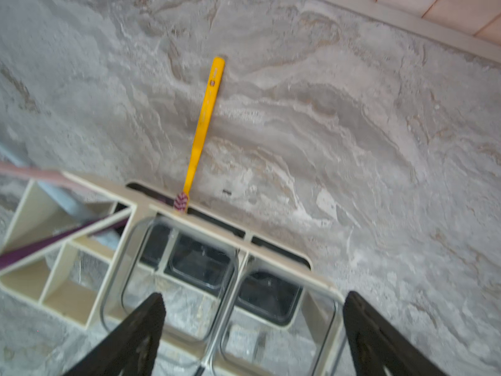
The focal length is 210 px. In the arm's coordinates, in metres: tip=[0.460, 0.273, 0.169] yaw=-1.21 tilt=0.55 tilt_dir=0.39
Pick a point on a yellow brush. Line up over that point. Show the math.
Yellow brush: at (181, 202)
Going straight down, the gripper lands at: (257, 272)
Offset right in the picture ≈ -0.083 m
Offset up in the picture ≈ 0.044 m
Picture right, in the arm's axes = (cos(yaw), sin(yaw)) = (cos(-1.21), sin(-1.21)) = (0.353, -0.936)
Picture up, in the arm's axes = (-sin(yaw), cos(yaw)) = (0.936, 0.353)
Move = offset right × picture right + offset up × picture up = -0.083 × (0.353, -0.936) + 0.044 × (0.936, 0.353) = (0.012, 0.093) m
New position = tip + move = (0.460, 0.273) + (0.012, 0.093) = (0.472, 0.366) m
Distance to move = √(0.012² + 0.093²) = 0.094 m
Lined up before the move (within 0.02 m)? 0.094 ≥ 0.02, so no
